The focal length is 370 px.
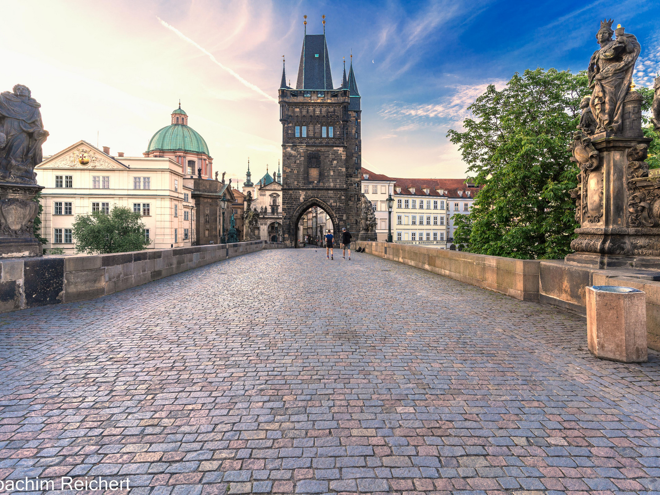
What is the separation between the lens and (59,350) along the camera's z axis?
3.98 metres

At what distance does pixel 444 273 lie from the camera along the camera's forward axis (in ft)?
36.0

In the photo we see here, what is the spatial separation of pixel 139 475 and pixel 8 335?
3.70 metres

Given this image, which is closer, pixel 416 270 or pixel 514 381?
pixel 514 381

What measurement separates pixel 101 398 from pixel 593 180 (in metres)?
7.33

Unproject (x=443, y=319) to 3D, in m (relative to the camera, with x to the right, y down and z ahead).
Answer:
(1.69, 1.07, 5.47)

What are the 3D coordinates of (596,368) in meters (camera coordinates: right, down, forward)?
(2.57, 1.16, 3.51)

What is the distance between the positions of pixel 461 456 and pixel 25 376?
3.63 metres

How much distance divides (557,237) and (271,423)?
13745mm

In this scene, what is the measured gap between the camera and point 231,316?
5.70 metres

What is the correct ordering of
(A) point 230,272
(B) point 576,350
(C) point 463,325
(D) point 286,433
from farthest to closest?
(A) point 230,272, (C) point 463,325, (B) point 576,350, (D) point 286,433

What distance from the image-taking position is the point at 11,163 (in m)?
6.16

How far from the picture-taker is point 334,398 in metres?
2.85

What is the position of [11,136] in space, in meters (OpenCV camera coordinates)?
(-5.29, -1.84, 6.23)

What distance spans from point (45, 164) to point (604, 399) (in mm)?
54691

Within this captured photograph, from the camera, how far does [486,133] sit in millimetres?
16993

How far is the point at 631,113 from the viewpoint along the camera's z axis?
5837mm

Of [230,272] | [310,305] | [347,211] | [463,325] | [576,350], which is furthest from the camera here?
[347,211]

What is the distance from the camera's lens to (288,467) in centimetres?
205

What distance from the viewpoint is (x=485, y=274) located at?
838 centimetres

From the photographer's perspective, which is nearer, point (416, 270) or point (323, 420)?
point (323, 420)

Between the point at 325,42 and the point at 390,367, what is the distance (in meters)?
55.1

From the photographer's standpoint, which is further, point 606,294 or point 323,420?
point 606,294
